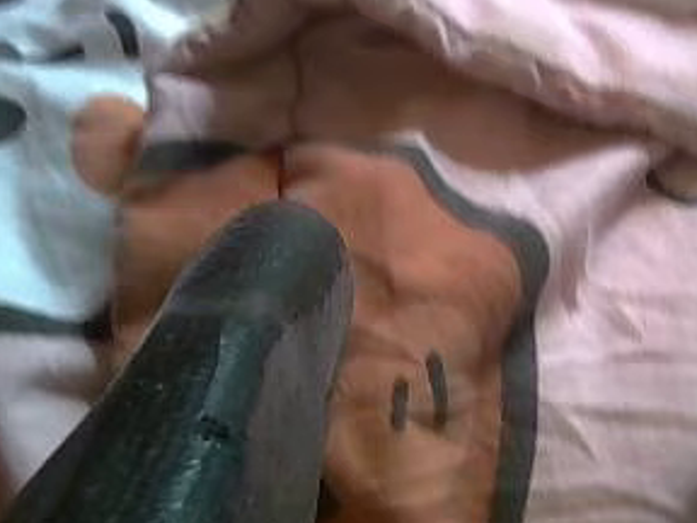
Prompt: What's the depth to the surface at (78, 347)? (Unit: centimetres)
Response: I'd estimate 28.4 centimetres.

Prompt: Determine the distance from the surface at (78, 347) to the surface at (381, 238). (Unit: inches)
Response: The distance is about 3.6 inches.

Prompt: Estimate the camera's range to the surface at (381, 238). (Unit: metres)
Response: Its depth is about 0.256 metres.

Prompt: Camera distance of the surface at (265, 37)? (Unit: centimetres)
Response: The camera is 29.1 centimetres from the surface at (265, 37).

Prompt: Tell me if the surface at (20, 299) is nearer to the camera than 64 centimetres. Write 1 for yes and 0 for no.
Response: 1

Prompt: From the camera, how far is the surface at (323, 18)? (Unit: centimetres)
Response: Somewhere near 29.3 centimetres.

